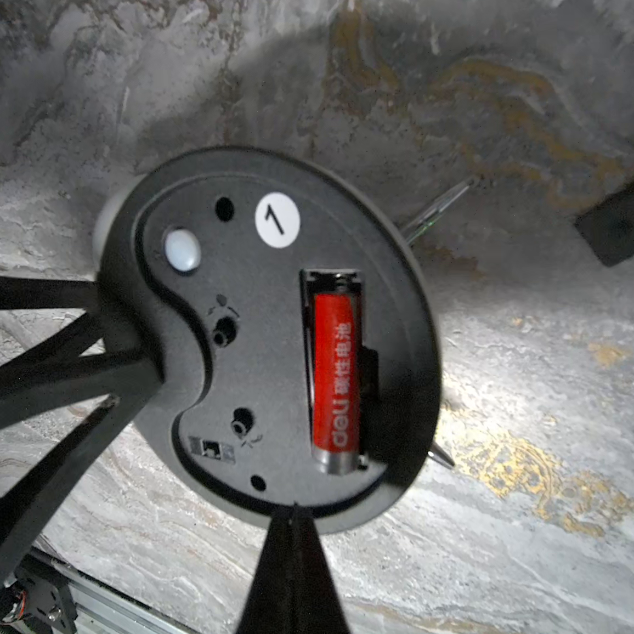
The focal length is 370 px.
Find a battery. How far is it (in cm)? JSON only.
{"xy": [331, 291], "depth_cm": 9.5}
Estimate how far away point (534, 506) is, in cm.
14.4
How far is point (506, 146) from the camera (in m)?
0.113
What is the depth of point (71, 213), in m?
0.201
